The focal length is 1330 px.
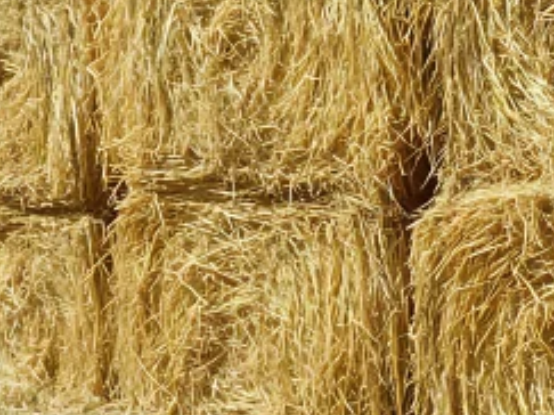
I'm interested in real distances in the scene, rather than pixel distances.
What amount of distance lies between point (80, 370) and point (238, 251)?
120cm

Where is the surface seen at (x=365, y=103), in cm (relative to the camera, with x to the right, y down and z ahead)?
(34, -39, 506)

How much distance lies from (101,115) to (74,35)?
422 millimetres

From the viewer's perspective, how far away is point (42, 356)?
6.59m

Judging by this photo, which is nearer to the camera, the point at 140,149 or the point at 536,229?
the point at 536,229

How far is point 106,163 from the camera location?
6.12 m

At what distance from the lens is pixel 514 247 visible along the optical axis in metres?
4.70

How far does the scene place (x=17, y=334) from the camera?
22.1 feet

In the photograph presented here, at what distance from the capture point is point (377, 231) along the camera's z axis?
515 centimetres

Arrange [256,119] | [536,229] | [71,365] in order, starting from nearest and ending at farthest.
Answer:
[536,229], [256,119], [71,365]

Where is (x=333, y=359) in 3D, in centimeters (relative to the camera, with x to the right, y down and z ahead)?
(23, 60, 529)

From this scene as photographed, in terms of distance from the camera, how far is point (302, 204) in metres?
5.36

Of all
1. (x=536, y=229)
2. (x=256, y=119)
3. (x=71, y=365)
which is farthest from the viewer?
(x=71, y=365)

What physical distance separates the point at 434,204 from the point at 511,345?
616 mm

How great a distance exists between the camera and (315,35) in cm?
519

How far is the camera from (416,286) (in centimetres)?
501

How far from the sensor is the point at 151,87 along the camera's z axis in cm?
567

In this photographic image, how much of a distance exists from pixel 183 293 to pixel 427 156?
1240 millimetres

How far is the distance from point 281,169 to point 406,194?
0.53m

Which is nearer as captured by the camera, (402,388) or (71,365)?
(402,388)

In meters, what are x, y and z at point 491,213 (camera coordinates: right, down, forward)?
(0.76, 0.02, 4.70)

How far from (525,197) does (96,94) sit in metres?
2.35
